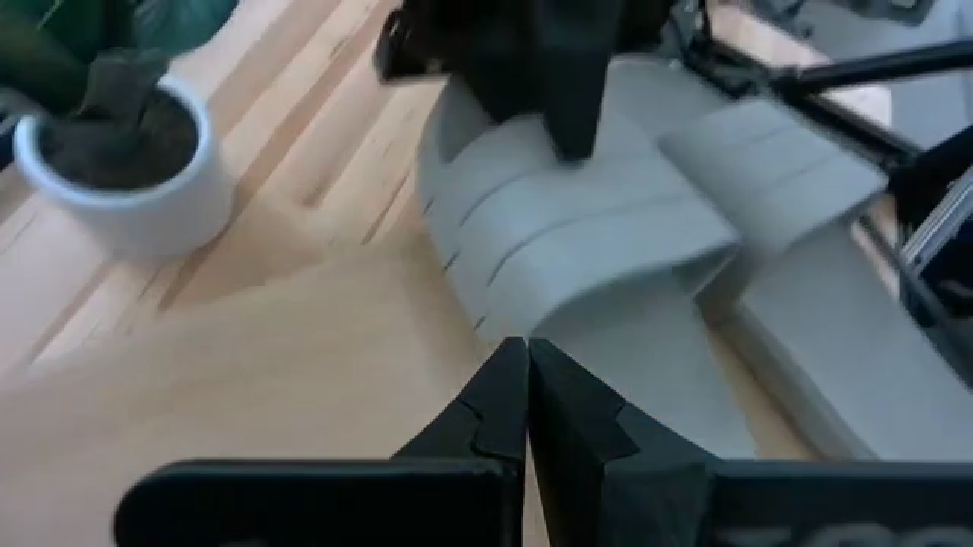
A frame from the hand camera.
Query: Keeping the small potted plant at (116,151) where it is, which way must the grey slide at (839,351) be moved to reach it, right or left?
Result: left
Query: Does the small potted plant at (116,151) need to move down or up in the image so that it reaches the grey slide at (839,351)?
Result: down
